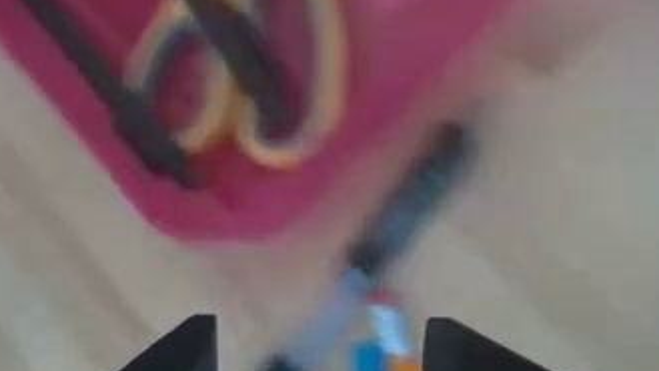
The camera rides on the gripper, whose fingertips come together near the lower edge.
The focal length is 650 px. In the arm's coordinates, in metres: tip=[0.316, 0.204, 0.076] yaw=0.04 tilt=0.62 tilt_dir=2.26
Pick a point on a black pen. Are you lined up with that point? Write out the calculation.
Black pen: pixel (407, 203)
Where the gripper would land, going straight down: (427, 345)
Gap right in the picture ≈ -0.004 m
Gap up in the picture ≈ 0.041 m
Picture right, in the arm's axes = (cos(yaw), sin(yaw)) = (cos(0.04), sin(0.04)) = (0.999, 0.040)
Picture up, in the arm's axes = (-sin(yaw), cos(yaw)) = (-0.040, 0.999)
Move = gap right × picture right + gap up × picture up = -0.004 × (0.999, 0.040) + 0.041 × (-0.040, 0.999) = (-0.006, 0.041) m
Goal = tip + move = (0.316, 0.204) + (-0.006, 0.041) = (0.310, 0.245) m
Length of the move = √((-0.006)² + 0.041²) = 0.041 m
Lined up (within 0.02 m)? 0.041 ≥ 0.02, so no
